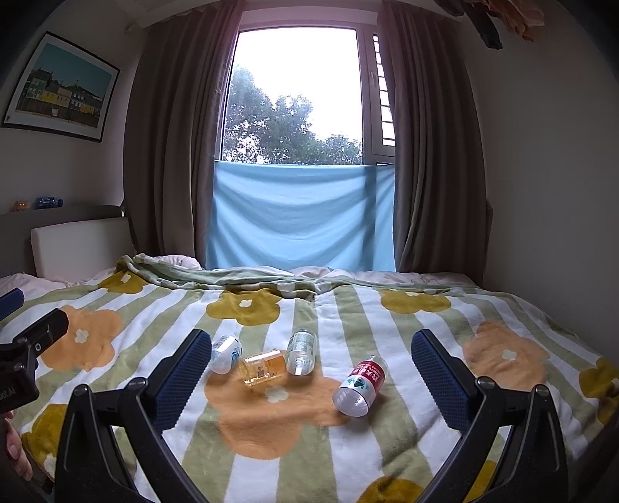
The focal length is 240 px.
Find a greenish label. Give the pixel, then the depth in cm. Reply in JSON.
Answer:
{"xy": [302, 352], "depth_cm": 45.0}

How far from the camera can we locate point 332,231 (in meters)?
1.33

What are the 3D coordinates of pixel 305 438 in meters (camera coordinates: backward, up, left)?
(-0.286, -0.262, 0.006)

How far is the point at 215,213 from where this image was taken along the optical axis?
1286mm

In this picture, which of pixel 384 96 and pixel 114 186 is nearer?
pixel 114 186

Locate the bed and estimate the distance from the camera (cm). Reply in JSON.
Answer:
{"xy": [387, 457], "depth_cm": 23.6}

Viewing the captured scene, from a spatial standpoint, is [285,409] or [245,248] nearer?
[285,409]

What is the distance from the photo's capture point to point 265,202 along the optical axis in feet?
4.22

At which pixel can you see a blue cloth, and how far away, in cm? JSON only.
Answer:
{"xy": [294, 217], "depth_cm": 130.8}

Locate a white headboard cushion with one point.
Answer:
(81, 248)

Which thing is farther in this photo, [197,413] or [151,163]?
[151,163]

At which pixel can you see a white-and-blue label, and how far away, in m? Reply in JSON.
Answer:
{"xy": [226, 354], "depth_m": 0.437}

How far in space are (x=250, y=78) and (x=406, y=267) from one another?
1.49m

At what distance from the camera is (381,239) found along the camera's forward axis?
134.2 cm

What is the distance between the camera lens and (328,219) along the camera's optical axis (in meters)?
1.32

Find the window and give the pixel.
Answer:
(294, 97)

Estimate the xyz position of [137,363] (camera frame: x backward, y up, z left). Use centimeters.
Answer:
(-40.6, -22.8, 39.4)

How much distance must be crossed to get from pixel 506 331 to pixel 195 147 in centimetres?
150.4

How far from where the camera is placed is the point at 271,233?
1.32m

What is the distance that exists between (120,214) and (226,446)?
1.38m

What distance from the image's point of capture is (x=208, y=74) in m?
0.92

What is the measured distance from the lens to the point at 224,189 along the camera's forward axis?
125.6 cm

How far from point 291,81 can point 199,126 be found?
642 millimetres
